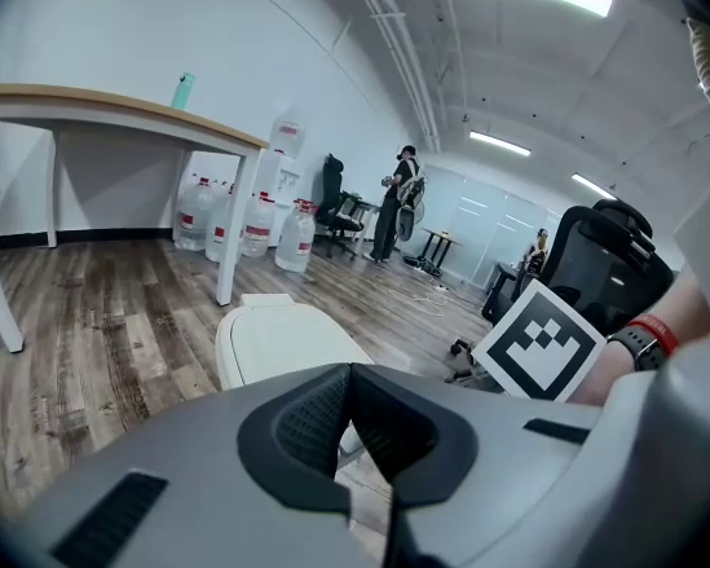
Input: Give a pixel on the bin, and its distance along the optical axis in meters.
Output: column 276, row 339, 0.3 m
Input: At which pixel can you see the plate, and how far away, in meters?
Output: Can't see any plate.
Input: Next, the distance between point column 402, row 215 and point column 401, row 325. Measure in meters. Round it.
Output: 2.1 m.
